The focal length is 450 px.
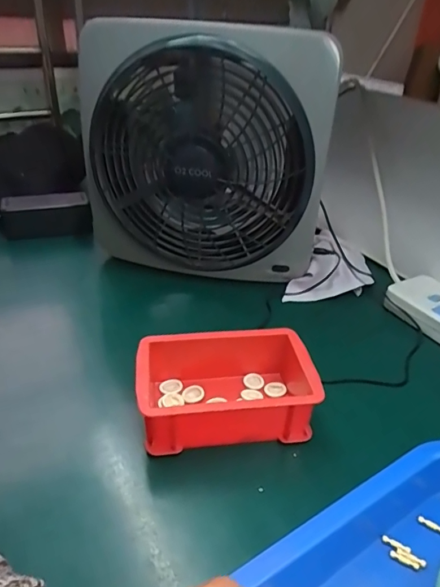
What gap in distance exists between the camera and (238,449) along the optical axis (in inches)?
15.19

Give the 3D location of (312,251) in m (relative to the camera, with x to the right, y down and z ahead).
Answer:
(0.119, -0.054, 0.576)

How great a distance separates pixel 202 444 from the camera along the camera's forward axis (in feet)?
1.22

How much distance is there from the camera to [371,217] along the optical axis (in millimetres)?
710

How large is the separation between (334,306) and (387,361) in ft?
0.37

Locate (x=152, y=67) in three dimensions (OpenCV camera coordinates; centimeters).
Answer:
(-7.6, -25.5, 50.3)

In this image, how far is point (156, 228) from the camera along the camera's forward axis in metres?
0.59

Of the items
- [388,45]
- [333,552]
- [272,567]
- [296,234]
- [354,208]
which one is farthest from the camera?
[388,45]

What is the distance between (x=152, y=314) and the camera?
0.73 metres

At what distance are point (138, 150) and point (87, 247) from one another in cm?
22.1

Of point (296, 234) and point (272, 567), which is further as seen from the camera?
point (296, 234)

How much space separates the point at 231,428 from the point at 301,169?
299 mm

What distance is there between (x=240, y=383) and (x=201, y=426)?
9.8cm

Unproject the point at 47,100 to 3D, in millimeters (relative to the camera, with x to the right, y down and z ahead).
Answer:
(-659, -736, 1702)

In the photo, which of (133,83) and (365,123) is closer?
(133,83)

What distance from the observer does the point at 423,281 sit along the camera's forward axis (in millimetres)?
570

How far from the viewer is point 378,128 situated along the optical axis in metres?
0.62

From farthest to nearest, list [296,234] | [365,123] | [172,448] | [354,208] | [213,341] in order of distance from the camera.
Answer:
[354,208], [365,123], [296,234], [213,341], [172,448]

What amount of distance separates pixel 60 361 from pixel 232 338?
0.55m

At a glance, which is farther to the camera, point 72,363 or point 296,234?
point 72,363

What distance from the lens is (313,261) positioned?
58.7 centimetres

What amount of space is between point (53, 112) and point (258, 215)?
150.9cm

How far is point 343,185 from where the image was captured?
2.247ft
